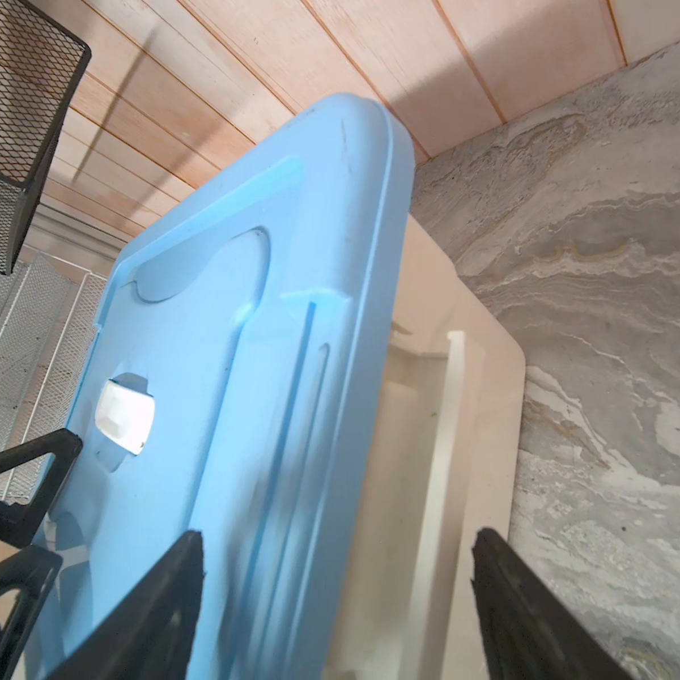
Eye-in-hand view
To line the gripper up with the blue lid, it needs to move 3.0 cm left.
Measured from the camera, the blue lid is 13.3 cm away.
